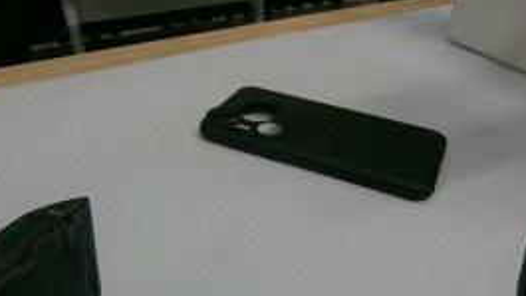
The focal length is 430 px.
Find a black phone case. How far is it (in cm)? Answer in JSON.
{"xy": [368, 149], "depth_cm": 28.7}
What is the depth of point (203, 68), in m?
0.40
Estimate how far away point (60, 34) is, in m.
1.65
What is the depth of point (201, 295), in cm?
20.5
